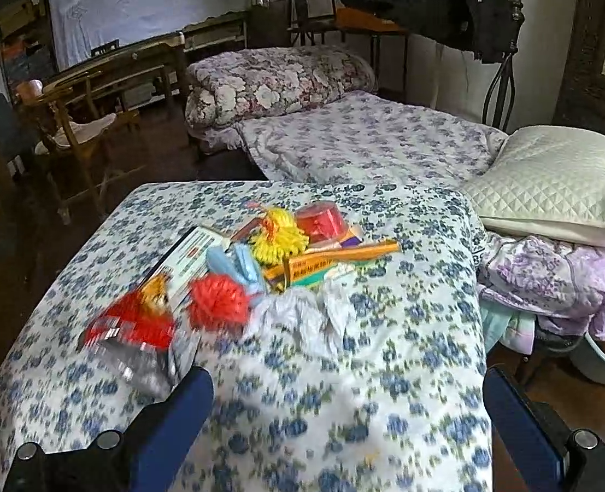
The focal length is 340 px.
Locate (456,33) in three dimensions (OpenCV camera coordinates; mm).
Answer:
(491, -748, 902)

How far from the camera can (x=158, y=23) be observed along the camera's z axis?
244.7cm

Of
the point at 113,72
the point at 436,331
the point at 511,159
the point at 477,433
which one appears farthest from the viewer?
the point at 113,72

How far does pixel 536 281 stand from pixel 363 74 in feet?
4.414

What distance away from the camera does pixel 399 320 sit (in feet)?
0.858

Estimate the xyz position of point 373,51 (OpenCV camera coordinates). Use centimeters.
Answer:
(33.0, -101.7, 151.7)

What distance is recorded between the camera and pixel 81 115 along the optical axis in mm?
1518

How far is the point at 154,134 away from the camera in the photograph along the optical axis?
7.633 feet

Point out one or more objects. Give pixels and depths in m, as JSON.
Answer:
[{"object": "white crumpled tissue", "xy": [310, 318], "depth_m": 0.249}, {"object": "white pillow", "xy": [561, 187], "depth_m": 0.420}, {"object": "red pompom", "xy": [217, 302], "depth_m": 0.241}, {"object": "blue-flowered bedspread", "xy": [337, 422], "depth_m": 0.203}, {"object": "red wrapper", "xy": [129, 326], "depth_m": 0.200}, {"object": "yellow pompom", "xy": [277, 239], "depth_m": 0.309}]

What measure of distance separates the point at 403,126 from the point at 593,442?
4.028 feet

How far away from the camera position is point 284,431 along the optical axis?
202 mm

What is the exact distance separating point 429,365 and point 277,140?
90.9cm

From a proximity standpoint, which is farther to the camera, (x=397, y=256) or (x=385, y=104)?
(x=385, y=104)

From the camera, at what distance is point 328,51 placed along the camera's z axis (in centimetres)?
144.6

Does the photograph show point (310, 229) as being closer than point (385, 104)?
Yes

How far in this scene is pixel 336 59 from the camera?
1.398m

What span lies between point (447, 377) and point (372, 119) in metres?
1.187

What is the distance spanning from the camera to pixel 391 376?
0.225 meters
